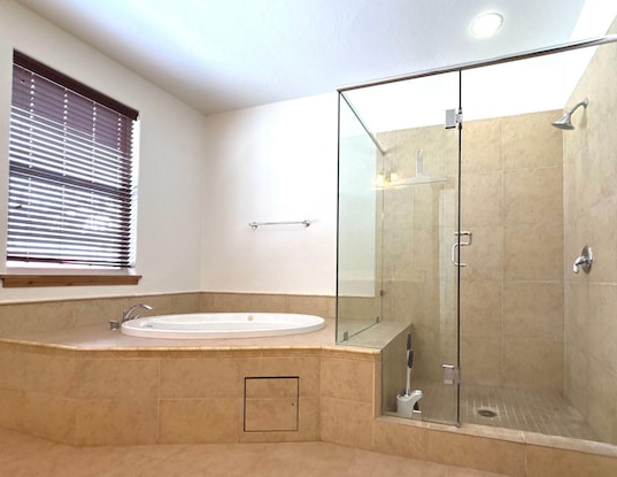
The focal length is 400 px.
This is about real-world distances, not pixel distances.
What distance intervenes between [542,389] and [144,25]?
3.54 meters

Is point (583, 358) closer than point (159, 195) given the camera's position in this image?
Yes

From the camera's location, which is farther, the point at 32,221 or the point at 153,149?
the point at 153,149

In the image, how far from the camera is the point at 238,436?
1.97 m

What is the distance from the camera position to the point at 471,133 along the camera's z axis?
3.06m

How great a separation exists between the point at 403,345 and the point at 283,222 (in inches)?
64.0

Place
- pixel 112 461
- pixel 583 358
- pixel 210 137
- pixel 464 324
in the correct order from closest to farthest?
pixel 112 461
pixel 583 358
pixel 464 324
pixel 210 137

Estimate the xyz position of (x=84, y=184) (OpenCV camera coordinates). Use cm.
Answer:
(-154, -37, 277)

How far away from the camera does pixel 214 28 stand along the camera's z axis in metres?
2.51

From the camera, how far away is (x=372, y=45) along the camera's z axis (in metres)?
2.69

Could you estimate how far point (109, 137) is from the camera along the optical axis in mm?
2944

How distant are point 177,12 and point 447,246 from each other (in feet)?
6.80

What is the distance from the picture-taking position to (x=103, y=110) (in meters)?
2.90

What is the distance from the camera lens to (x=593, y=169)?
7.14 ft

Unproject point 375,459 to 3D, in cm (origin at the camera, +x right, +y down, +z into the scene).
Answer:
(30, 101, 185)

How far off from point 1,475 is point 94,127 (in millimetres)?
2136

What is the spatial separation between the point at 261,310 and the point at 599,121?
2689mm

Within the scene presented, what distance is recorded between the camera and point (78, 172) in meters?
2.72

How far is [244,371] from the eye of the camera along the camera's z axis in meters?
2.01

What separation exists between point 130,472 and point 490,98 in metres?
3.22

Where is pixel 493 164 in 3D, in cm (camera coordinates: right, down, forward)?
(137, -54, 301)

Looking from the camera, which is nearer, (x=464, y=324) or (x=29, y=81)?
(x=29, y=81)

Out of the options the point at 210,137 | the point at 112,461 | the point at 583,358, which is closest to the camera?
the point at 112,461
